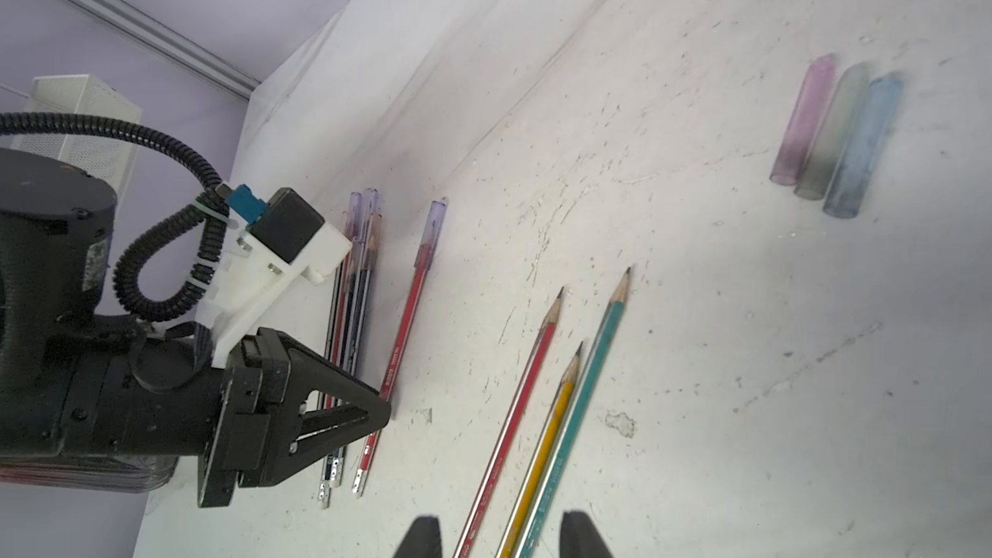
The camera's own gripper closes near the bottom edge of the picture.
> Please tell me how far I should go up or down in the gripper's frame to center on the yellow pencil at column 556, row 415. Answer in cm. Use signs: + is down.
+5.7
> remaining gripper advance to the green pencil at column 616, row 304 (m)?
0.117
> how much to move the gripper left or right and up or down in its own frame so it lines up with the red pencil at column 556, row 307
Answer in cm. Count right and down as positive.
[+3.1, +2.2]
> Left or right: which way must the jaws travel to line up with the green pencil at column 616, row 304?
right
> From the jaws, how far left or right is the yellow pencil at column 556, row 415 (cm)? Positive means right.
+2.9
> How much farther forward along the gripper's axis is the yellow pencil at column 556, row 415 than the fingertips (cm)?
10.1
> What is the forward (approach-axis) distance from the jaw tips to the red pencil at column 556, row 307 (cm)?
13.7
